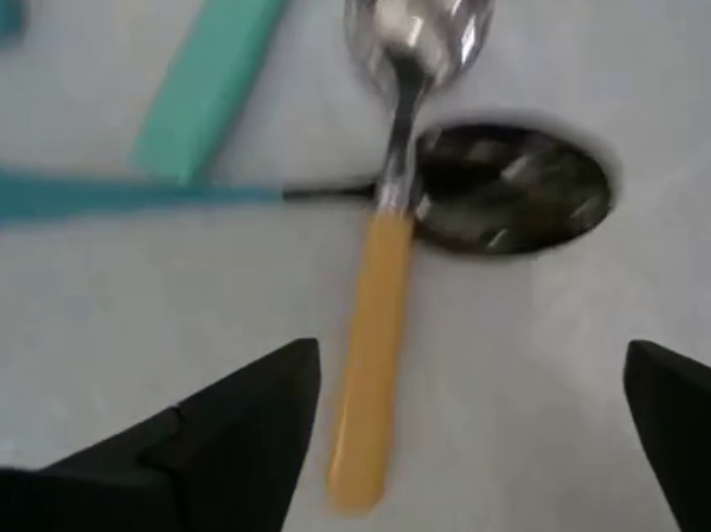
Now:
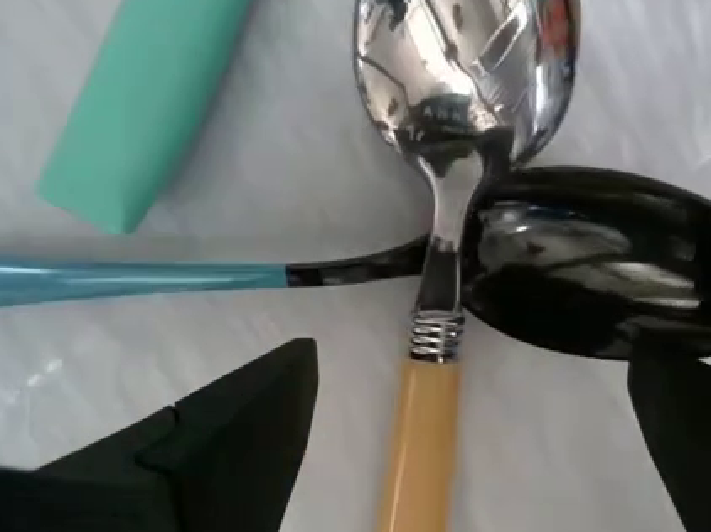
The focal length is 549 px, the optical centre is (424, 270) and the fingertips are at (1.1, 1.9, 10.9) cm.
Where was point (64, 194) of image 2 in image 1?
[149, 157]
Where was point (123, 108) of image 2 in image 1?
[192, 85]
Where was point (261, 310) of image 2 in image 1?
[261, 227]
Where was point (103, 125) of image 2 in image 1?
[178, 97]
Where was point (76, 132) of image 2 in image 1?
[160, 103]
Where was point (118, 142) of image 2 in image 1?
[186, 109]
